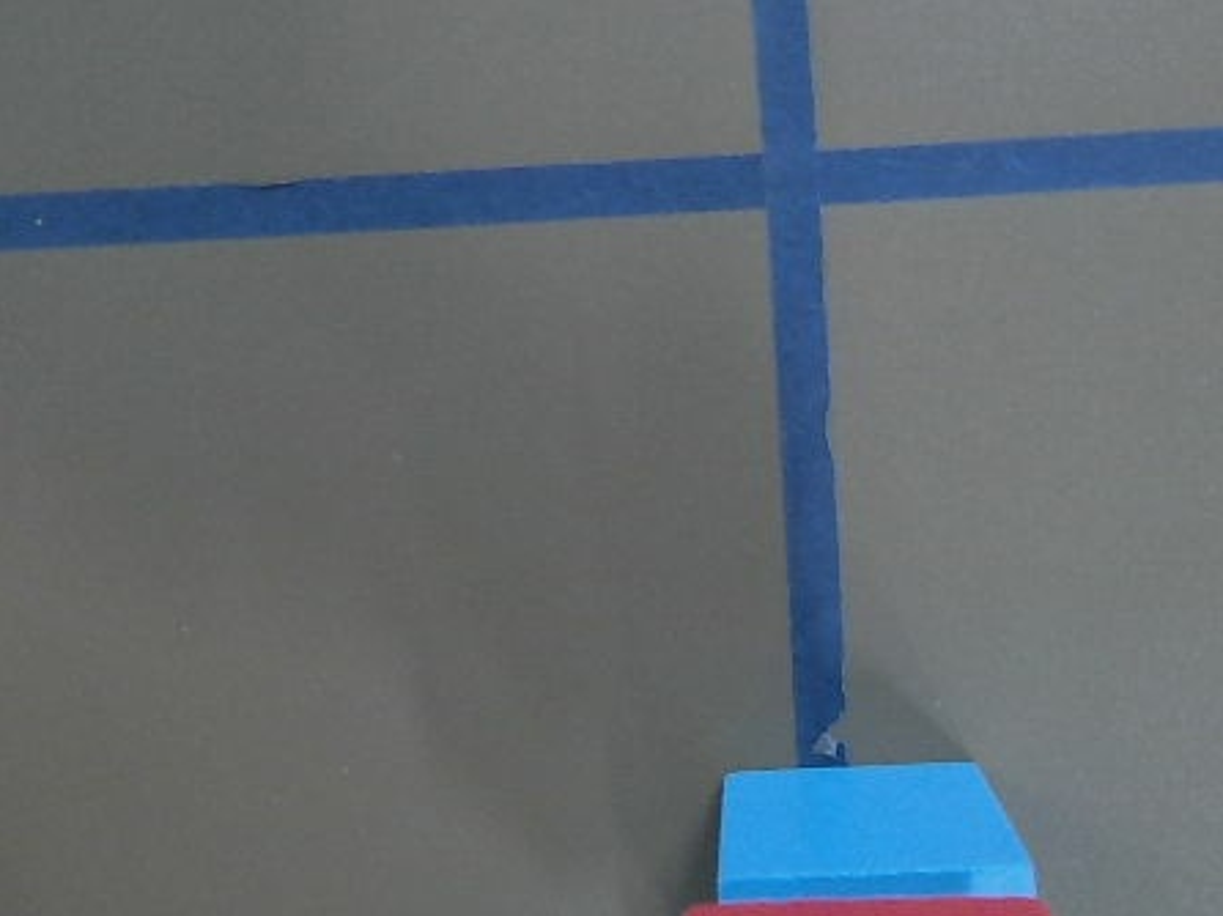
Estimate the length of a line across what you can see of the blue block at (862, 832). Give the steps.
Actual span: about 4.8 cm
Endpoints: (718, 835), (1014, 830)
Span in pixels = sqrt((1014 - 718)^2 + (835 - 830)^2) = 296 px
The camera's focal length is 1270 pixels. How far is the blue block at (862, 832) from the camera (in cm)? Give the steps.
Distance = focal length * actual span / span in pixels = 1270 * 4.8 / 296 = 20.6 cm
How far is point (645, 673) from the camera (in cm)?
23.9
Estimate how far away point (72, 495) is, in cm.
23.4
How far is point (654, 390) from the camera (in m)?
0.235
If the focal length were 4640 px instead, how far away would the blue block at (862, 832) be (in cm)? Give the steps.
Distance = focal length * actual span / span in pixels = 4640 * 4.8 / 296 = 75.2 cm
